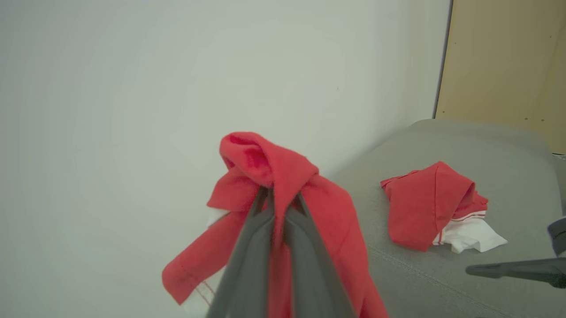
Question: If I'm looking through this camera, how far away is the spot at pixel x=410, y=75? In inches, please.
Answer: approx. 43 in

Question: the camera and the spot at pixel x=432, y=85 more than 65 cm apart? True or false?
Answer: true

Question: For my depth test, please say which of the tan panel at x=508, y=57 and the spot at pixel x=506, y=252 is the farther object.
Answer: the tan panel at x=508, y=57

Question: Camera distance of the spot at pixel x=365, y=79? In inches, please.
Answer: approx. 32 in

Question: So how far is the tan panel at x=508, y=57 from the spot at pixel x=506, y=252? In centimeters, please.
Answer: approx. 138 cm

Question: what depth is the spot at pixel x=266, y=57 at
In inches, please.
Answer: approx. 20 in

